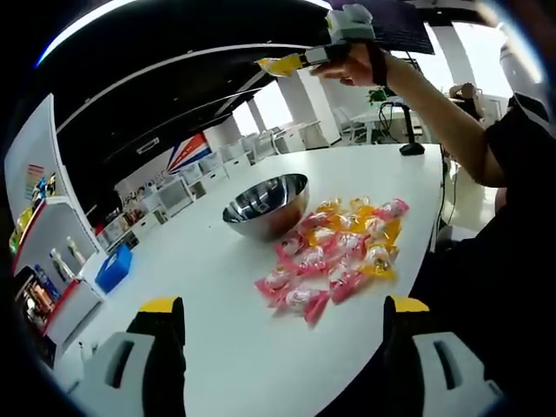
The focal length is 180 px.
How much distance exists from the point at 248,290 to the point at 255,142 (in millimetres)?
2709

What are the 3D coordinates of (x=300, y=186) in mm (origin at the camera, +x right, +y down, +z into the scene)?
(35, -56, 410)

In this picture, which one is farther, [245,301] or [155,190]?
[155,190]

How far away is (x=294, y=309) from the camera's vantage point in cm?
21.9

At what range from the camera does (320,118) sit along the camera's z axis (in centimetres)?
378.0

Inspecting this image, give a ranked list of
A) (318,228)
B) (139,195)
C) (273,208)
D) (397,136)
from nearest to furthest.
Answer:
(318,228), (273,208), (139,195), (397,136)

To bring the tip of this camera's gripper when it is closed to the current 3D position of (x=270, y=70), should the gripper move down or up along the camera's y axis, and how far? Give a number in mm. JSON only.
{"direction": "up", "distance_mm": 275}

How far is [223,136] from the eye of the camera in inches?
250.65

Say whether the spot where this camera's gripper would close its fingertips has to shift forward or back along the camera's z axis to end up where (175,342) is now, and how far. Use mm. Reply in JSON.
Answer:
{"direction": "back", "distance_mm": 68}

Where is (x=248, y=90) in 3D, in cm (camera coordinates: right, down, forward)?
(-119.3, -394.0, 496.8)

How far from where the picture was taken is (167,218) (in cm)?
205.6

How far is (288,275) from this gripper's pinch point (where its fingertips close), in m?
0.150

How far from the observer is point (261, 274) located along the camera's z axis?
0.314m

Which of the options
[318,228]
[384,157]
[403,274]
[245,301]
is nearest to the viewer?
[403,274]

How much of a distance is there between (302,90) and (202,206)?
3.896m

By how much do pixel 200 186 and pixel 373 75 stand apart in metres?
2.477

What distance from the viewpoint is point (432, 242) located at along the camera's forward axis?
223 mm

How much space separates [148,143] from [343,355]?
7.127 m

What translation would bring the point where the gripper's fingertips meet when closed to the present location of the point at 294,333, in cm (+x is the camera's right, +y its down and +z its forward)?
(1.6, 10.3, 6.9)

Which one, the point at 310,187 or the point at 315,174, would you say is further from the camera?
the point at 315,174

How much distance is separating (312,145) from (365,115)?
78.52 inches

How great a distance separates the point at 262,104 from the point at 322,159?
5.654 metres

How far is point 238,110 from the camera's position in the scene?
18.786 ft

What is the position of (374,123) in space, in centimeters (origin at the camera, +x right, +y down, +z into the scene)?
(121.4, -117.5, 204.1)

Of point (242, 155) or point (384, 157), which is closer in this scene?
point (384, 157)

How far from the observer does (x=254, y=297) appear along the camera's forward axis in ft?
0.887

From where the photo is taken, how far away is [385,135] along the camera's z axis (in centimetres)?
208.4
